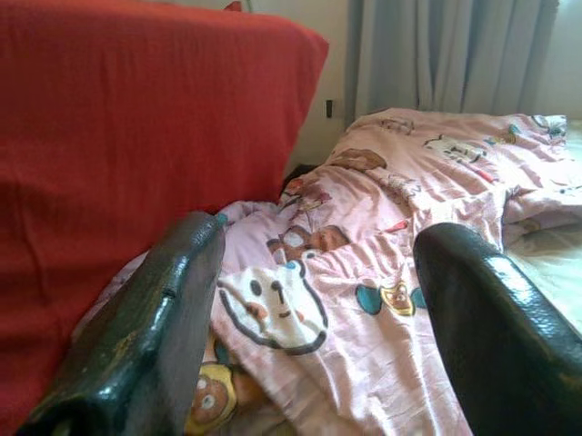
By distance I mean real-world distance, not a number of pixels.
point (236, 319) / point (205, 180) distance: 11.1 in.
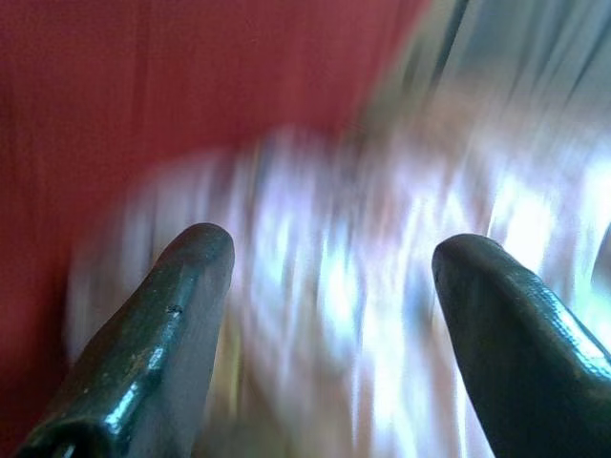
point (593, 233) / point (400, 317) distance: 14.0 in.
